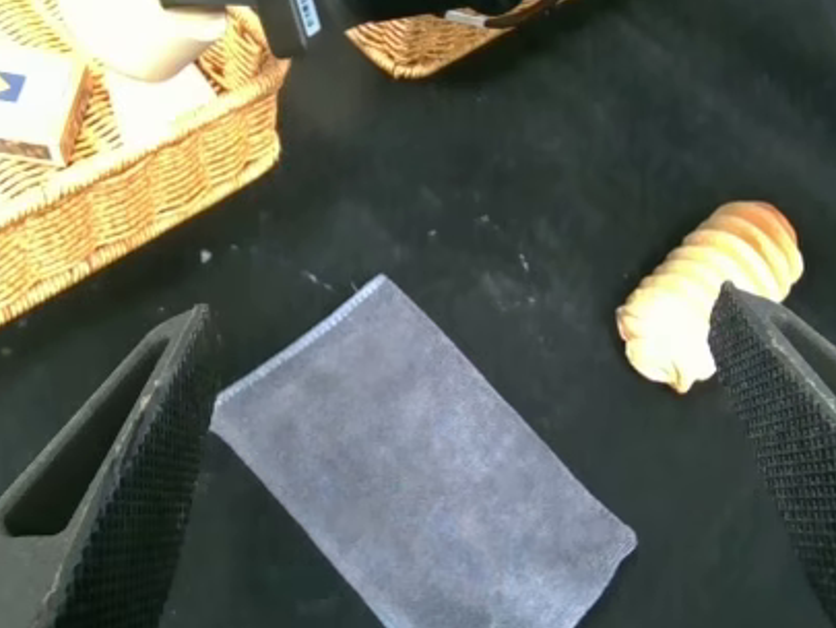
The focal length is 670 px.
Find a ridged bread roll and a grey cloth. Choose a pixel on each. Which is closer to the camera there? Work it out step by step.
Ridged bread roll: at (742, 248), depth ≈ 37.7 cm
Grey cloth: at (438, 505), depth ≈ 29.6 cm
Comparison: 29.6 < 37.7
Closer to the camera: grey cloth
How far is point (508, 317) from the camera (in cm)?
36.3
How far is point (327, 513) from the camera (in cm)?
28.9
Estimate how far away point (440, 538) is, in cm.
28.8
